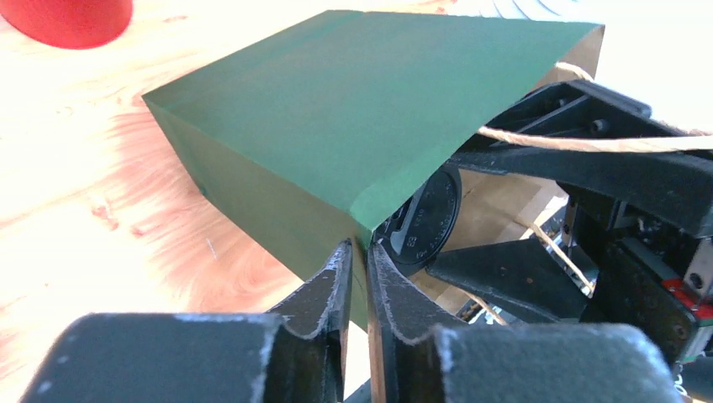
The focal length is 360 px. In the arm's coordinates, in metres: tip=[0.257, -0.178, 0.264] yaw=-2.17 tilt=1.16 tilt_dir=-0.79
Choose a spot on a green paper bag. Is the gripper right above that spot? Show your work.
Green paper bag: at (315, 123)
Going straight down, the gripper lands at: (259, 271)
Offset right in the picture ≈ -0.011 m (measured in the arm's xy plane; from this camera angle, the point appears right of the landing spot)
Offset up in the picture ≈ 0.068 m
Picture right, in the arm's axes = (cos(yaw), sin(yaw)) = (cos(-2.17), sin(-2.17)) = (-0.564, -0.826)
Picture up, in the arm's axes = (-sin(yaw), cos(yaw)) = (0.826, -0.564)
Move = offset right * picture right + offset up * picture up = -0.011 * (-0.564, -0.826) + 0.068 * (0.826, -0.564) = (0.062, -0.029) m
New position = tip + move = (0.257, -0.178) + (0.062, -0.029) = (0.319, -0.207) m
Length of the move = sqrt(0.062^2 + (-0.029)^2) = 0.068 m
Lined up (within 0.02 m)? 0.068 >= 0.02, so no
